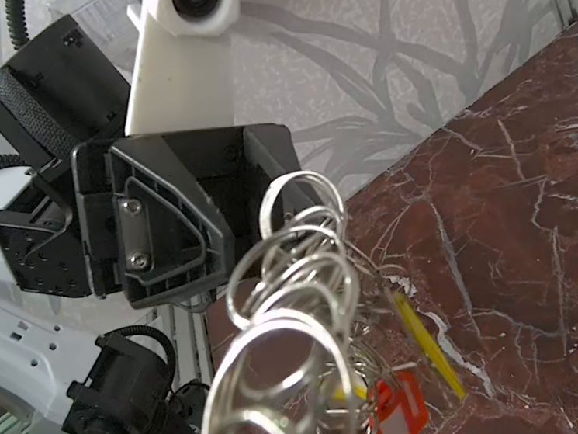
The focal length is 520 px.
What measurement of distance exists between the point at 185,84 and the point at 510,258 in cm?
39.5

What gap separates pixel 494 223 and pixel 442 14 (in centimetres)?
37.9

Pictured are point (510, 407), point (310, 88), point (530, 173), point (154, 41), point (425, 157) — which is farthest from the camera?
point (310, 88)

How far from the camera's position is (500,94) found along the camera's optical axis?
731 mm

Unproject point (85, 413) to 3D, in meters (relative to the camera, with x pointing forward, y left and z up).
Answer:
(0.456, 0.167, -0.151)

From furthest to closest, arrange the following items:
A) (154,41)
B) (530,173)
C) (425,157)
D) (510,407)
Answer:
(425,157), (530,173), (510,407), (154,41)

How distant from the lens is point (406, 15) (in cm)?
77.1

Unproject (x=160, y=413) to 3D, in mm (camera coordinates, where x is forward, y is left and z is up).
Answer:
(511, 119, -171)

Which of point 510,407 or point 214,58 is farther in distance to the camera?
point 510,407

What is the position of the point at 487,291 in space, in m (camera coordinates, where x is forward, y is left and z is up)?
(0.495, -0.192, -0.066)

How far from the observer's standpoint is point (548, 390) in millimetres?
393

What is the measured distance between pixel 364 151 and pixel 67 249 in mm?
580

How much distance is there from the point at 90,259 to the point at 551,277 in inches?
15.67

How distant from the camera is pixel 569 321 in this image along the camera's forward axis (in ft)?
1.390

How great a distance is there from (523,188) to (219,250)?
486 mm

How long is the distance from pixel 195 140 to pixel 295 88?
0.565 metres

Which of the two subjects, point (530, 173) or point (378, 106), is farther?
point (378, 106)

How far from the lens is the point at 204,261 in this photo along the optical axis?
184 millimetres

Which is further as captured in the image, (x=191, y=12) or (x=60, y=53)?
(x=60, y=53)

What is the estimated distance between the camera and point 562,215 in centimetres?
50.7

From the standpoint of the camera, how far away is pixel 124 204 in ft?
0.703

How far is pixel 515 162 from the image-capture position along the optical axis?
1.984 feet

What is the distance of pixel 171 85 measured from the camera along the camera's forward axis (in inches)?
9.00
